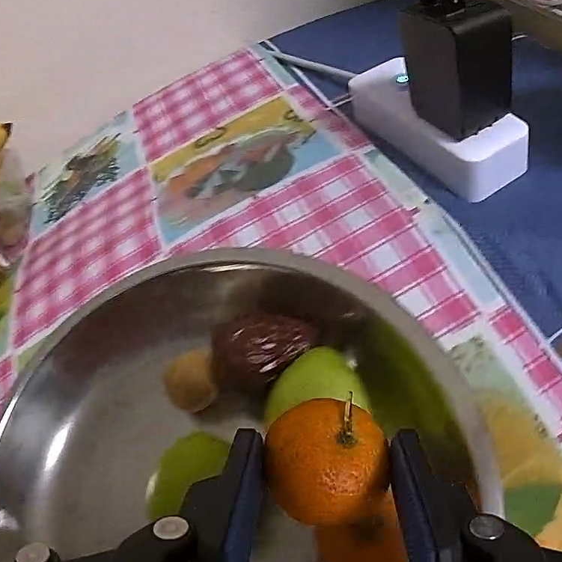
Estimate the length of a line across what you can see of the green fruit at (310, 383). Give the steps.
Physical size ≈ 3.3 cm
Edges: (270, 390), (359, 376)
Size in pixels = √((359 - 270)² + (390 - 376)²) = 90 px
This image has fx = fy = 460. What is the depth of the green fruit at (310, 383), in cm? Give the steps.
Depth = focal length × physical size / size in pixels = 460 × 3.3 / 90 = 16.9 cm
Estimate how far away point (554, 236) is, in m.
0.198
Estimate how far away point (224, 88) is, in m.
0.352
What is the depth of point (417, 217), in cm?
21.5
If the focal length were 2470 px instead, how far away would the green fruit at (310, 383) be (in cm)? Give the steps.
Depth = focal length × physical size / size in pixels = 2470 × 3.3 / 90 = 90.6 cm
